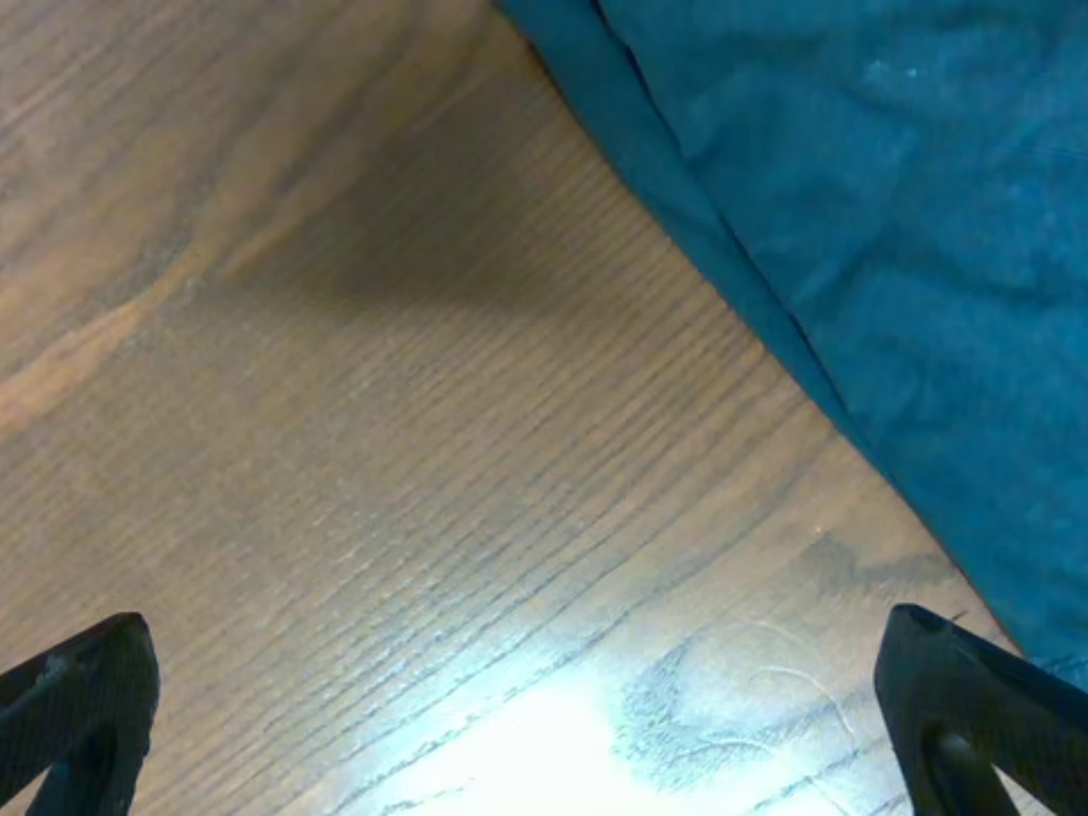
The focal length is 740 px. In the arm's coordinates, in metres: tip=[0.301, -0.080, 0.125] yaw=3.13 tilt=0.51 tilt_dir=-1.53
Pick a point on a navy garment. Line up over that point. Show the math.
Navy garment: at (937, 171)
Spot straight below the gripper: (524, 550)
Gap right in the picture ≈ 0.130 m
Gap up in the picture ≈ 0.120 m
Picture right, in the arm's axes = (cos(yaw), sin(yaw)) = (cos(3.13), sin(3.13)) = (-1.000, 0.012)
Picture up, in the arm's axes = (-sin(yaw), cos(yaw)) = (-0.012, -1.000)
Move = gap right × picture right + gap up × picture up = 0.130 × (-1.000, 0.012) + 0.120 × (-0.012, -1.000) = (-0.131, -0.118) m
New position = tip + move = (0.301, -0.080) + (-0.131, -0.118) = (0.170, -0.198) m
Distance to move = √((-0.131)² + (-0.118)²) = 0.176 m
Already lined up (within 0.02 m)? 0.176 ≥ 0.02, so no
